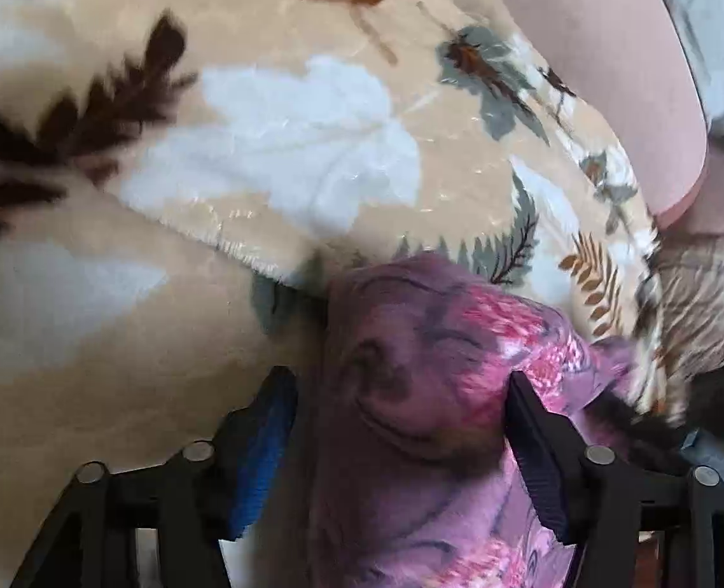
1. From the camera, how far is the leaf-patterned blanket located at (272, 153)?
Approximately 12.9 cm
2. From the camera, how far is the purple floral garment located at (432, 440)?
Approximately 9.2 cm
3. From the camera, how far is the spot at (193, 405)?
Approximately 10.1 cm
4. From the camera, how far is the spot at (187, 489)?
Approximately 6.6 cm
